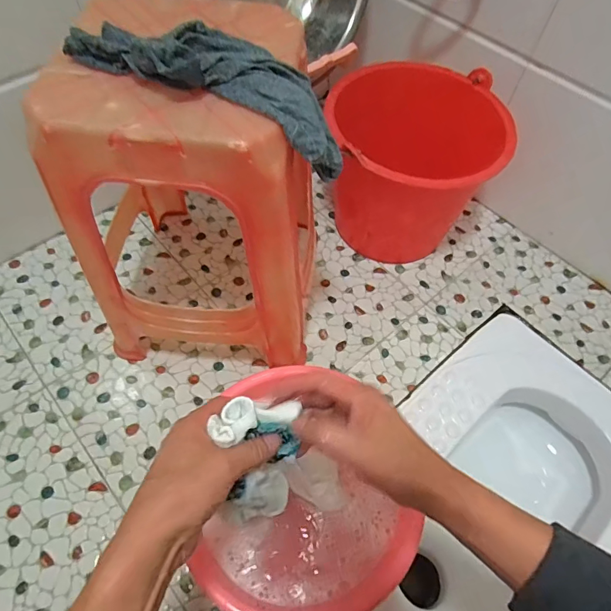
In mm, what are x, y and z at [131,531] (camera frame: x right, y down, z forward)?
(-108, 140, 267)

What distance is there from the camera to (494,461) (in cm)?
84.2

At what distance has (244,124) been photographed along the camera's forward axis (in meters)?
0.39

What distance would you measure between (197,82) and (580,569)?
475mm

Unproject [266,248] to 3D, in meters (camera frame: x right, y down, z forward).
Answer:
(-0.045, -0.065, 0.492)

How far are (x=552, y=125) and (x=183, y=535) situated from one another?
0.84 metres

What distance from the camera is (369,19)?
86.4 cm

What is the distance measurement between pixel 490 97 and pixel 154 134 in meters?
0.62

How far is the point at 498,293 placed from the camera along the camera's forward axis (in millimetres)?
833

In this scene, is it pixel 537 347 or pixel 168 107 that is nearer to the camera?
pixel 168 107

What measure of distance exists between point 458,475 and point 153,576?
0.22 metres

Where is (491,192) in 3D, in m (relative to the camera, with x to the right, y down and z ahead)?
(0.393, -0.240, 0.909)

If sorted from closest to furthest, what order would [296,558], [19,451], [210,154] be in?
[210,154], [296,558], [19,451]

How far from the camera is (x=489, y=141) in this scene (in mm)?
808

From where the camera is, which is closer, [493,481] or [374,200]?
[374,200]

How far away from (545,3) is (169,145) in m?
0.64

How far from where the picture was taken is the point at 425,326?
2.589 ft

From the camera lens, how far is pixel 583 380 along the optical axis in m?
0.75

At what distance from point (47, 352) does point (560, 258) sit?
98.9 centimetres

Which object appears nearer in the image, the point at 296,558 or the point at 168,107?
the point at 168,107

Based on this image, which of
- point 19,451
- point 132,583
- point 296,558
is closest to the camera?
point 132,583

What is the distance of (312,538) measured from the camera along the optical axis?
55.1cm

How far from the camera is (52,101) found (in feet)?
1.30
